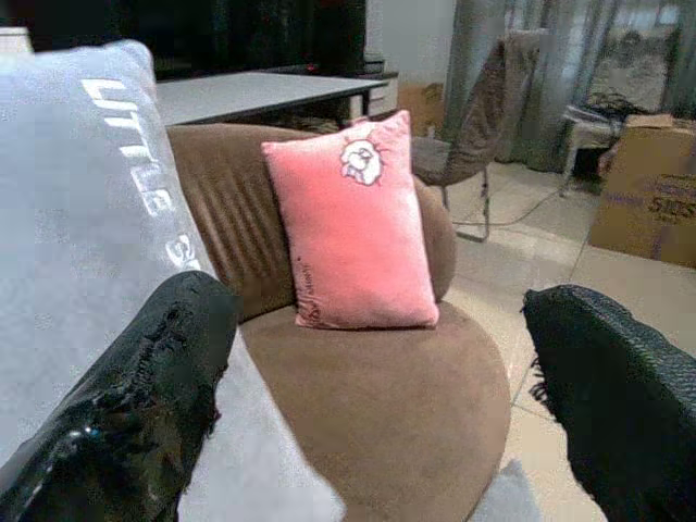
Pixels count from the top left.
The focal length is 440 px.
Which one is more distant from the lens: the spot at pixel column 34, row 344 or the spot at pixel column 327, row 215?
The spot at pixel column 327, row 215
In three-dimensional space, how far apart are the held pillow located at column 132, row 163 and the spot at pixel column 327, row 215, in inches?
19.9 in
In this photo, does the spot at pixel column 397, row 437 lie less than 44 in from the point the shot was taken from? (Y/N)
Y
